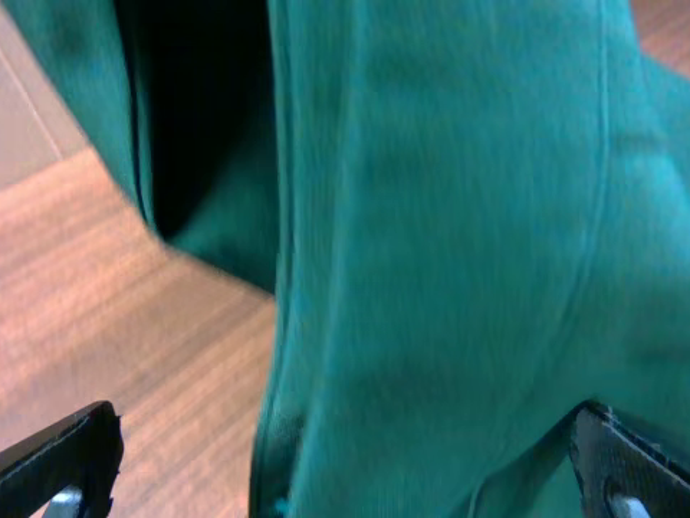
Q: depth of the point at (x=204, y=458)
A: The depth is 194 mm.
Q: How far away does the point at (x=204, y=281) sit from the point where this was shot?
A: I'd say 262 mm.
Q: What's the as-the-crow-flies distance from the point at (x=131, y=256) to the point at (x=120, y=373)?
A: It comes to 81 mm.
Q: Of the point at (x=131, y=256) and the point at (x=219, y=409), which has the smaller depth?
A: The point at (x=219, y=409) is closer to the camera.
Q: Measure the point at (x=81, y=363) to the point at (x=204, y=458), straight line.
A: roughly 88 mm
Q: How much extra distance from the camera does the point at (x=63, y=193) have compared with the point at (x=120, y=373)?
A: I'd say 105 mm.
